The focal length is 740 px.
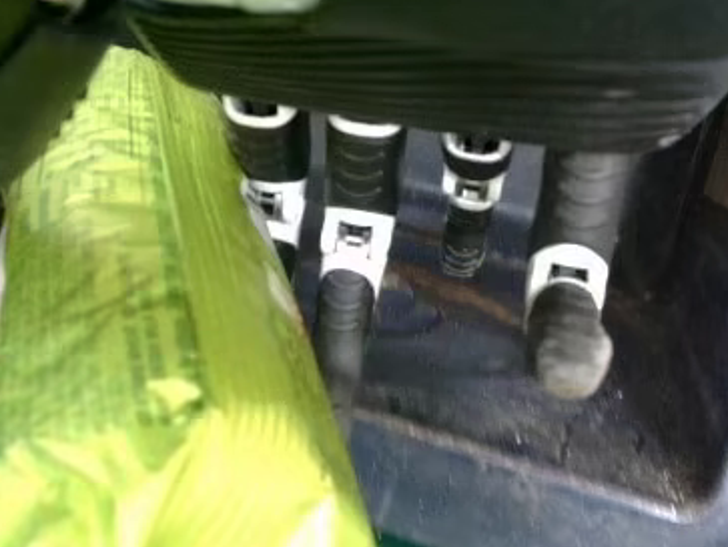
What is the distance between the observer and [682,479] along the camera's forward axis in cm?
16.1

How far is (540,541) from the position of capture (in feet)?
0.551

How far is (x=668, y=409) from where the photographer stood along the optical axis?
0.189m

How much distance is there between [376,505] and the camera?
0.181 meters

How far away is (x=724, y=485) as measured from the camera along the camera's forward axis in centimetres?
15.2

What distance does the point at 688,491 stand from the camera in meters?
0.158

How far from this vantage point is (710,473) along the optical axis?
0.155 metres
